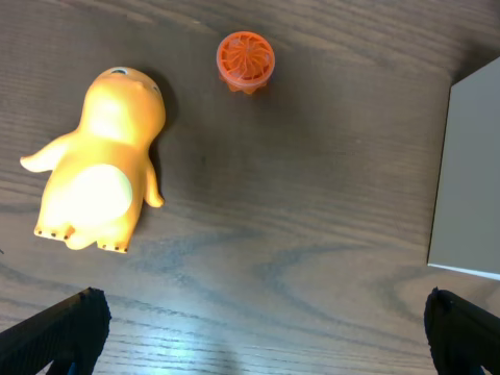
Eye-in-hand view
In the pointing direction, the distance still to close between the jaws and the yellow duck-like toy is 13.7 centimetres.
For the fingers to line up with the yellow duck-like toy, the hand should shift 11.0 centimetres left.
